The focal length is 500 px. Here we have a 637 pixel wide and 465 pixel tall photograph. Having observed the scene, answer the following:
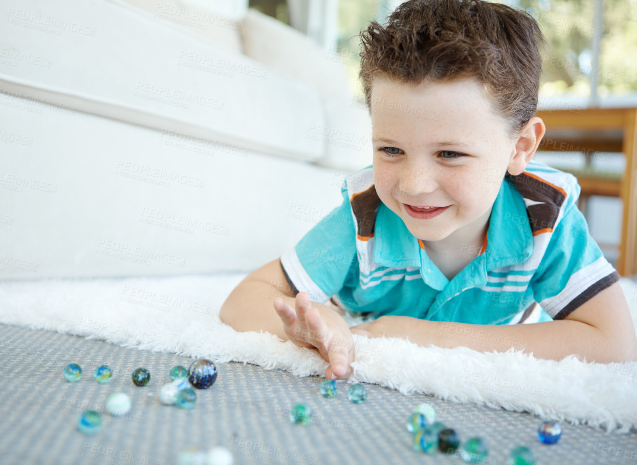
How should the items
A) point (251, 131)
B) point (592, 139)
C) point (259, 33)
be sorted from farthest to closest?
1. point (592, 139)
2. point (259, 33)
3. point (251, 131)

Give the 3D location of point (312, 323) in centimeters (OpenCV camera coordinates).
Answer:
(-1, 11, 61)

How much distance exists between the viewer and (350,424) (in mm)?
489

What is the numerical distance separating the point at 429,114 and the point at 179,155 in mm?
750

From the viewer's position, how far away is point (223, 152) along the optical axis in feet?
4.39

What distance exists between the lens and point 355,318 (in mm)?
1041

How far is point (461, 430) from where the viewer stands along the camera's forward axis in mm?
489

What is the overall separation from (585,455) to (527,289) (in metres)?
0.44

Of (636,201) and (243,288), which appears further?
(636,201)

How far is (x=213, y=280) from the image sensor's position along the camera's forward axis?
4.21 feet

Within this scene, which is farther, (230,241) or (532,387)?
(230,241)

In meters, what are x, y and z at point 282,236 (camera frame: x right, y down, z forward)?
(-0.11, 0.01, 1.55)

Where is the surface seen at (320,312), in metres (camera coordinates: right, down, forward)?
(0.00, 0.11, 0.71)

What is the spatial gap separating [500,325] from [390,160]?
0.30m

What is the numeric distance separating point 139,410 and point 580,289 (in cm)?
66

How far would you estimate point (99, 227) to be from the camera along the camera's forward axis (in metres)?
1.10

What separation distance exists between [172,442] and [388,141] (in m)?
0.47

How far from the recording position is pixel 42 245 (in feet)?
3.29

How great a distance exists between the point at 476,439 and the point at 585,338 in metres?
0.40

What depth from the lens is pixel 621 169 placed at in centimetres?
287

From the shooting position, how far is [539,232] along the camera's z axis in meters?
0.80

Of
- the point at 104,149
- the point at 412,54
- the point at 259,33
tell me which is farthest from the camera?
the point at 259,33
